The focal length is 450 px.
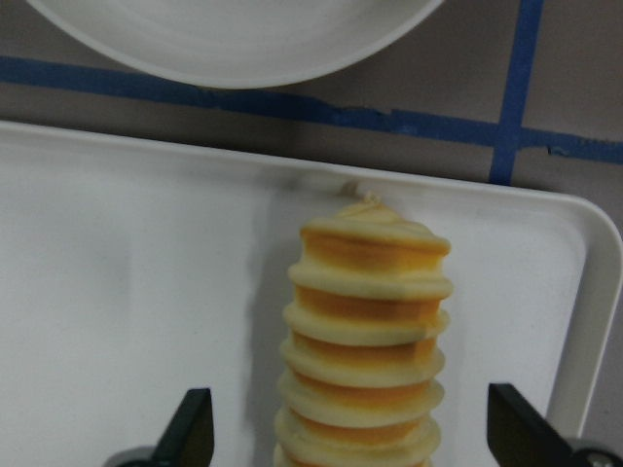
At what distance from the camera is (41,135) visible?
17.4 centimetres

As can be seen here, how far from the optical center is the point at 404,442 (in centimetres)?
16.9

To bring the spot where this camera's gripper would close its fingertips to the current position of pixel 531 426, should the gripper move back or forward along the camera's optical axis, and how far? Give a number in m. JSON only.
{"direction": "back", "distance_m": 0.044}

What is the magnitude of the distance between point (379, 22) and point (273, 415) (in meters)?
0.17

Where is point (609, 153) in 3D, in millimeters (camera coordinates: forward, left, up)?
(195, -128, 35)

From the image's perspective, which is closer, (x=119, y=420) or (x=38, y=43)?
(x=38, y=43)

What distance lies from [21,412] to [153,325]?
2.83 inches

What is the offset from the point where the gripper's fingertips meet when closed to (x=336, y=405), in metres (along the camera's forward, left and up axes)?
(0.004, 0.004, -0.005)

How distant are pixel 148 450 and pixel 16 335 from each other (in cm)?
7.7

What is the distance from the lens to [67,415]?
0.20m

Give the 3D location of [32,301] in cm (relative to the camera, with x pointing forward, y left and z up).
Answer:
(19.0, 11.8, -2.8)

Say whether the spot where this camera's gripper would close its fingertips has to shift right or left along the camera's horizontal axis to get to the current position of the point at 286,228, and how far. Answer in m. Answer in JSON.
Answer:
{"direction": "left", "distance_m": 0.023}

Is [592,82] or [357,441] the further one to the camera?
[592,82]

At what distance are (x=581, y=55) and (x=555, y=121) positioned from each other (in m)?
0.03

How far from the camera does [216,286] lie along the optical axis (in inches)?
7.63

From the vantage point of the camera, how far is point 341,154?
0.19 metres

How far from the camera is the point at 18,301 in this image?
19.0 cm

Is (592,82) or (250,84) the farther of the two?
(592,82)

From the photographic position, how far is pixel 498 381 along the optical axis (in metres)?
0.21

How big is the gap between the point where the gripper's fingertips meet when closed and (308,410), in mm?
17

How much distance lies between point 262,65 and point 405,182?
0.07 m

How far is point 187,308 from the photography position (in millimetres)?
195

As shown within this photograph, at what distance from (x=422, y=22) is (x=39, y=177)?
16.5 cm

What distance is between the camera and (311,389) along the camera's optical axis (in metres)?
0.17

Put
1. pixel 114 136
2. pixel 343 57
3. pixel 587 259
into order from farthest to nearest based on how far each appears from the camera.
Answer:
pixel 587 259
pixel 114 136
pixel 343 57

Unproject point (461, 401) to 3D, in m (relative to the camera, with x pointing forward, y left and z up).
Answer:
(0.211, -0.069, -0.078)

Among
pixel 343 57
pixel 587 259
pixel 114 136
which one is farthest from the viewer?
pixel 587 259
